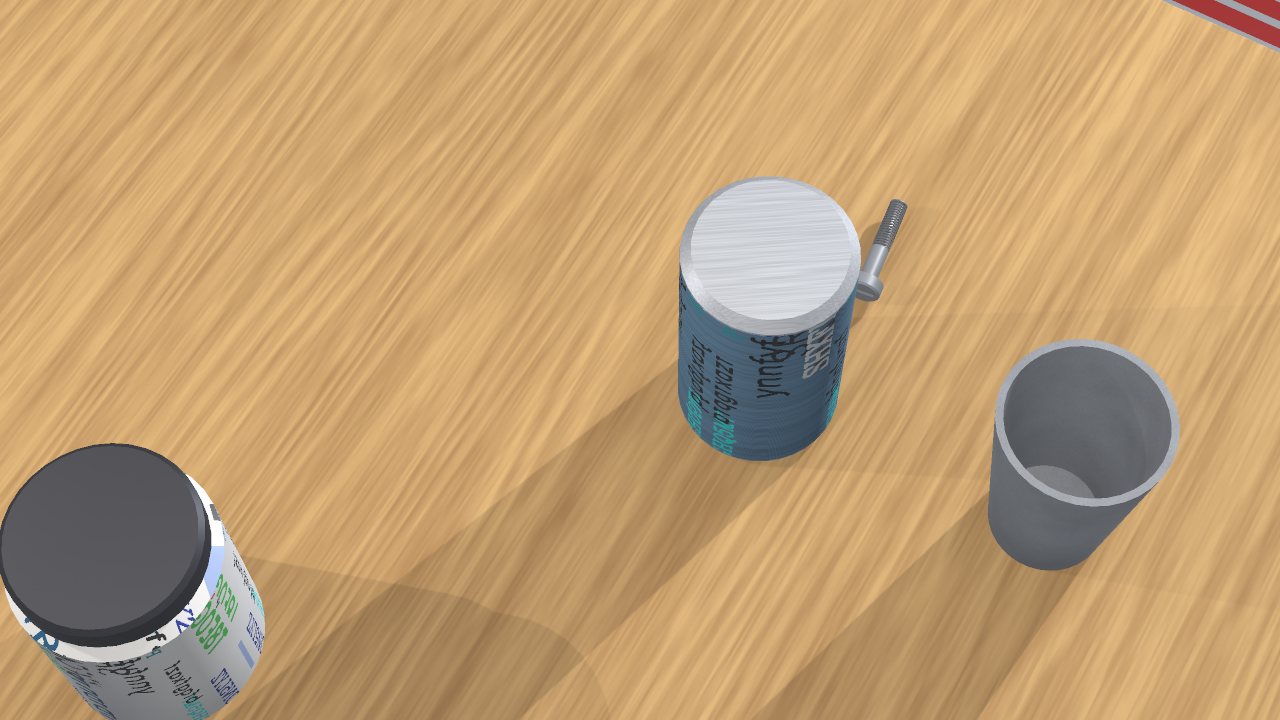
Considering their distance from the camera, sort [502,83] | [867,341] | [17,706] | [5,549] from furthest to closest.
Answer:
[502,83] > [867,341] > [17,706] > [5,549]

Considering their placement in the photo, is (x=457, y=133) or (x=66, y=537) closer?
(x=66, y=537)

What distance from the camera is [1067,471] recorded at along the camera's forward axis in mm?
852

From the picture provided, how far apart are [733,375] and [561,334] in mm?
120

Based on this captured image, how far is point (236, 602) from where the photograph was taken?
77.2cm

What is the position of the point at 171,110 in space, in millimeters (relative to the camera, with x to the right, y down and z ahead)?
(-208, -111, 938)

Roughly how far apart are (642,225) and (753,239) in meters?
0.149

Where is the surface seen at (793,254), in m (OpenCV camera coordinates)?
(0.055, -0.038, 0.763)

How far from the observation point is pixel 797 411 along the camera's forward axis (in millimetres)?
818

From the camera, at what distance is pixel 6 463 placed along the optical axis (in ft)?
2.833

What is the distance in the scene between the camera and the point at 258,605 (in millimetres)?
814

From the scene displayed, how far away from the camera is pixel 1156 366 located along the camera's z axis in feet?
2.877

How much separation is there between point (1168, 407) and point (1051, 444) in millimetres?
79

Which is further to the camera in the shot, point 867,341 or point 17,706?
point 867,341

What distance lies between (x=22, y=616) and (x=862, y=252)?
1.237ft

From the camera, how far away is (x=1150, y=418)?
0.784 meters

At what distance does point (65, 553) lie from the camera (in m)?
0.727
